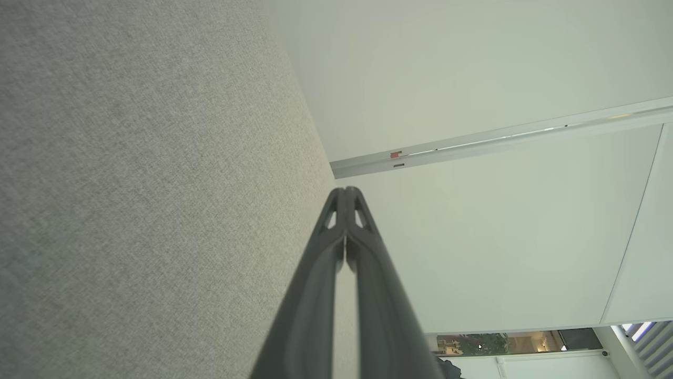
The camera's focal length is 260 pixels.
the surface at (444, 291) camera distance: 108 cm
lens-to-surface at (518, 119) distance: 68 cm
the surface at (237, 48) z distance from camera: 26 cm
